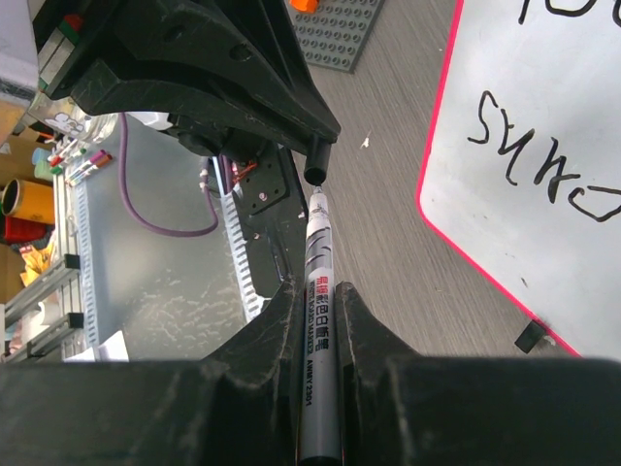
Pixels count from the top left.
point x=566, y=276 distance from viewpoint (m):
0.288
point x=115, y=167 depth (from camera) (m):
0.808
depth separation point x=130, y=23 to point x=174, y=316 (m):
0.499
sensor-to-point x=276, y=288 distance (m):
0.524
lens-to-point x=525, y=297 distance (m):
0.332
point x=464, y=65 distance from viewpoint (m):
0.291
